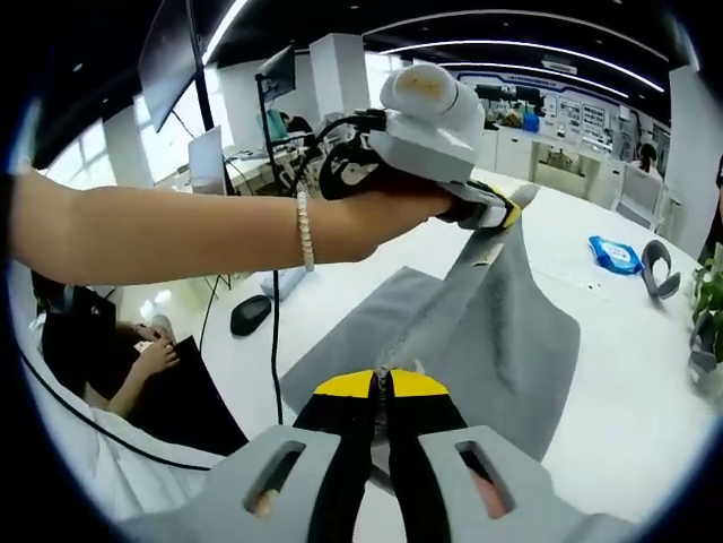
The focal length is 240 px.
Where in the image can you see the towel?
[475, 328]

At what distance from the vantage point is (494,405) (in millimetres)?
245

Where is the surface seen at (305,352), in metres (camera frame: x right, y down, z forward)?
(-0.110, 0.141, 0.354)

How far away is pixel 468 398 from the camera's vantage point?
0.261 meters

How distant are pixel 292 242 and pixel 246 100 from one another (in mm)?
4590

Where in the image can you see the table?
(610, 339)

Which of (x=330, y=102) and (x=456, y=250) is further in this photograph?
(x=330, y=102)

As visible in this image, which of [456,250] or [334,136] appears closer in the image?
[456,250]

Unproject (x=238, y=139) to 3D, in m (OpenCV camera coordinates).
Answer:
(-2.394, -2.209, 3.320)

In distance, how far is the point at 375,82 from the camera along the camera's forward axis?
4243 millimetres

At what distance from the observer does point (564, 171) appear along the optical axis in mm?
3288

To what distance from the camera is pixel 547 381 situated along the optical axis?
0.818 ft

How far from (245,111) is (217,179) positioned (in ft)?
13.115

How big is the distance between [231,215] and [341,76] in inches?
176.63

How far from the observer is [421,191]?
0.168 meters

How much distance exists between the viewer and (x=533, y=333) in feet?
1.073

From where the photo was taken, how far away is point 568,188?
262.8 cm

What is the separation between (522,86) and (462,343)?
20.439ft

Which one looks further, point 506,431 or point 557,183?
point 557,183

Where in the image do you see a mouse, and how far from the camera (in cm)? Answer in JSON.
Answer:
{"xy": [250, 313], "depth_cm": 39.0}
